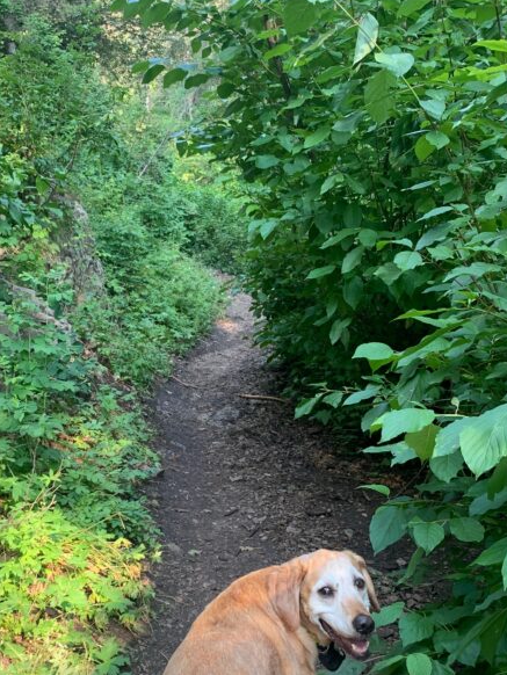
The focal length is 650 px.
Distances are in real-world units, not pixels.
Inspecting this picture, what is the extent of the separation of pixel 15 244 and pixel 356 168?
12.5ft

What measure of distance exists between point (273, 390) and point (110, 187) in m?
8.03

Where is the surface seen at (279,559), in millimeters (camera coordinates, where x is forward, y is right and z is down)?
(5424, 223, 1911)

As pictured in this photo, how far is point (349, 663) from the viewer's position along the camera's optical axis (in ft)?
10.5

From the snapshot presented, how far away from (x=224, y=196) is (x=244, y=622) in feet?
71.4

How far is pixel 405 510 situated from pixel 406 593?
2146 mm

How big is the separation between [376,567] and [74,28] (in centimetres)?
1719

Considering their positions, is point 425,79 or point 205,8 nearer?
point 425,79

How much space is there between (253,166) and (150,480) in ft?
10.3

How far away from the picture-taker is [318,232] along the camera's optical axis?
5376 mm

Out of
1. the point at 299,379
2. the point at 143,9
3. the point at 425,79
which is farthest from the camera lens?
the point at 299,379

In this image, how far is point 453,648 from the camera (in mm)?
2664

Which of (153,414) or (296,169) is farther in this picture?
(153,414)

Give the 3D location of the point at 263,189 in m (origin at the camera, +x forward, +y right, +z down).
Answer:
(9.10, 0.11, -1.92)

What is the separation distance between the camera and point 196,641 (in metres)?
2.77

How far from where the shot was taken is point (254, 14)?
4909mm

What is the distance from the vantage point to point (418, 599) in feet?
15.1

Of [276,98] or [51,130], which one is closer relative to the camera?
[276,98]

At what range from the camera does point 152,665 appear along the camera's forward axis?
4.08 m

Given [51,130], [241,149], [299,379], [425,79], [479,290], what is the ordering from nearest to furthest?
[479,290]
[425,79]
[241,149]
[299,379]
[51,130]

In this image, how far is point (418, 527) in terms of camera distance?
265cm

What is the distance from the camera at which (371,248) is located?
5020mm

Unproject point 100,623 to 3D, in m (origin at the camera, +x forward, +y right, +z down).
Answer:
(3.97, -1.00, 1.86)
